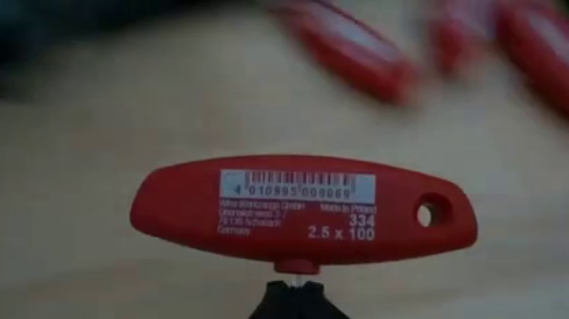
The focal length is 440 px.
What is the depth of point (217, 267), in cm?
18.6
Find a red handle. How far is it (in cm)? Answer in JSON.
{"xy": [304, 213], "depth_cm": 9.5}
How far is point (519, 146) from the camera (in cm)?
18.5
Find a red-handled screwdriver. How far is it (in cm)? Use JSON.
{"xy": [347, 45], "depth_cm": 20.0}
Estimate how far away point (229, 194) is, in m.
0.097
